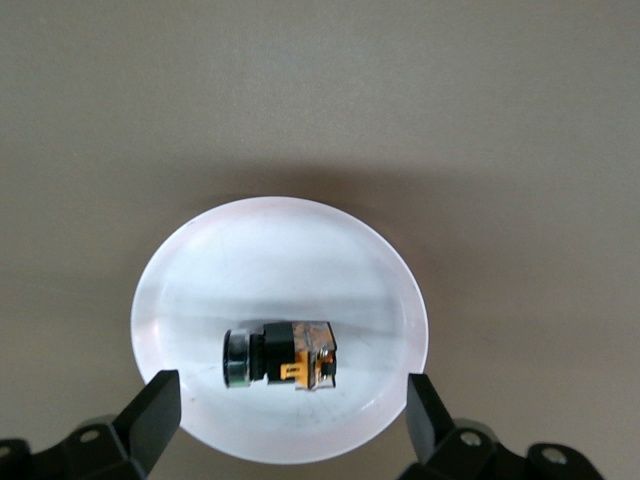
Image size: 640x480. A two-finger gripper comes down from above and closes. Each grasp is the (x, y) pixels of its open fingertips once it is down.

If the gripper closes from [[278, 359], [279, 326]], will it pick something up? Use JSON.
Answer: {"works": false, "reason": "too_narrow"}

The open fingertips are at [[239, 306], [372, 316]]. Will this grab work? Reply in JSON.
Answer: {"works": false, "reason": "slips"}

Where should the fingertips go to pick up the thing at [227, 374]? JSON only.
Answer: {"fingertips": [[220, 334], [348, 338]]}

